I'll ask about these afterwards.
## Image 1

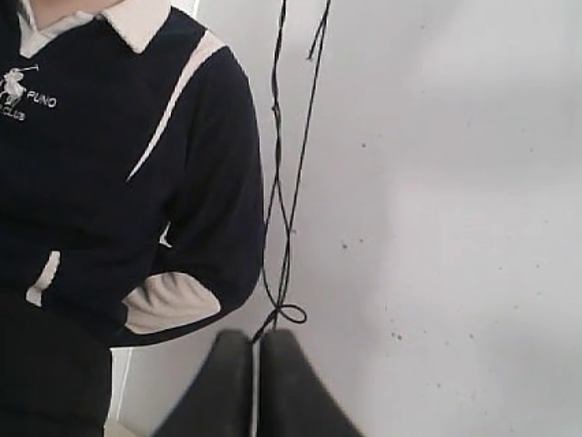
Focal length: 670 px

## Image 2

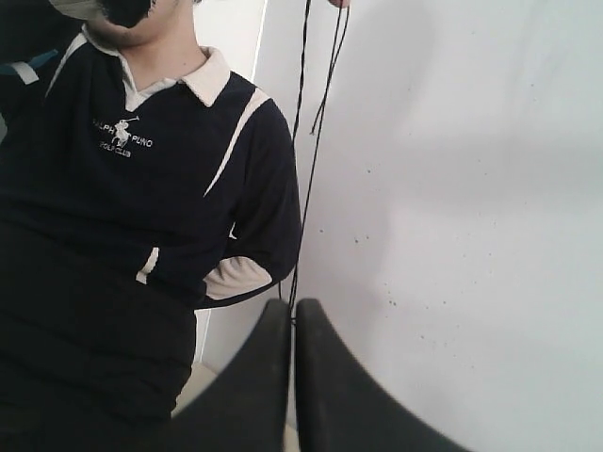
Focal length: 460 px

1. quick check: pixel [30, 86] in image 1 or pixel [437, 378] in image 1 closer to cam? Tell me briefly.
Pixel [30, 86] in image 1 is nearer.
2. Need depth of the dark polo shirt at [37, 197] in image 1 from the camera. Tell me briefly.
About 0.647 m from the camera.
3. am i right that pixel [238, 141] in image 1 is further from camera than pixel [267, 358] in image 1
Yes.
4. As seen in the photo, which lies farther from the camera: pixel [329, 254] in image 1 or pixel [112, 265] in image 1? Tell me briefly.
Pixel [329, 254] in image 1 is the more distant one.
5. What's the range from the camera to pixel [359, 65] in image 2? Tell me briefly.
Roughly 0.977 m.
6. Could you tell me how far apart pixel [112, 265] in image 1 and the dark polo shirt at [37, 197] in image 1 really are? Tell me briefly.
roughly 0.119 m
